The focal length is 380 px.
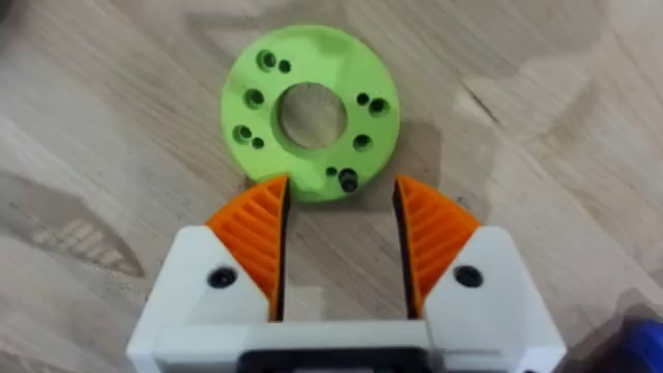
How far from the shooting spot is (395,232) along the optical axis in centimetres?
22.6

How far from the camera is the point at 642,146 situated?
0.673ft

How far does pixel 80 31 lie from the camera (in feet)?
0.636

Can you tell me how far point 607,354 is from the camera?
0.249 m

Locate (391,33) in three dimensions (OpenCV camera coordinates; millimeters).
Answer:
(27, -74, 189)

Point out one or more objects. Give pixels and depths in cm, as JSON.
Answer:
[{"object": "screwdriver", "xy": [642, 337], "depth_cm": 22.2}]

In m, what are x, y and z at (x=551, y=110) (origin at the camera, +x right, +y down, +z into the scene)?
(0.114, -0.037, 0.200)

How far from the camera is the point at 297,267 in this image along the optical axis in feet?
0.776

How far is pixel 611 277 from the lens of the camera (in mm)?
232

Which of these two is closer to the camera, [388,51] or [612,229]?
[388,51]

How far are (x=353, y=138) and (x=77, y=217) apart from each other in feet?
0.581

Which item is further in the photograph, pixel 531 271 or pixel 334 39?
pixel 531 271

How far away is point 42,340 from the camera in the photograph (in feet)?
0.870

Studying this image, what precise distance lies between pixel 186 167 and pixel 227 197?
0.028 meters

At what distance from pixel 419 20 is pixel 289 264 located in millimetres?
157

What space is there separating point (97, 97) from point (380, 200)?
0.543 feet

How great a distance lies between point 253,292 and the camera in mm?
134

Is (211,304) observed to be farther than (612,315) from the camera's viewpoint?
No
